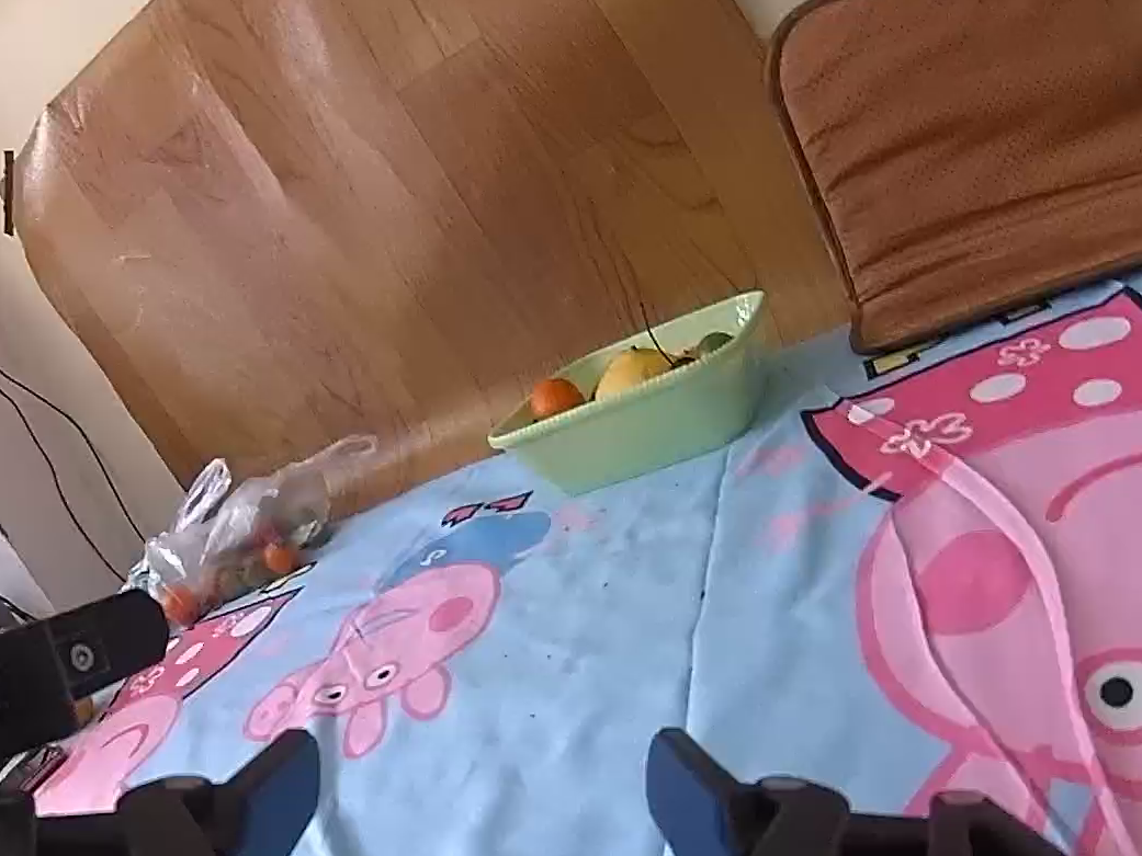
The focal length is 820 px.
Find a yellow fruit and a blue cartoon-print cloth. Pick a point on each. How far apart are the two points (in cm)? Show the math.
Yellow fruit: pixel (636, 365), depth ≈ 45.9 cm
Blue cartoon-print cloth: pixel (1062, 563), depth ≈ 21.1 cm
Difference across the image ≈ 14.5 cm
Depth difference = 45.9 - 21.1 = 24.8 cm
Total distance = √(difference across the image² + depth difference²) = √(14.5² + 24.8²) = 28.7 cm
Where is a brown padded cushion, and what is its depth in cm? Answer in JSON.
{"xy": [1002, 118], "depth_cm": 43.2}
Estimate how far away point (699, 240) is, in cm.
59.4
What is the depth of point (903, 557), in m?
0.263
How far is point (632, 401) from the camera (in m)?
0.435
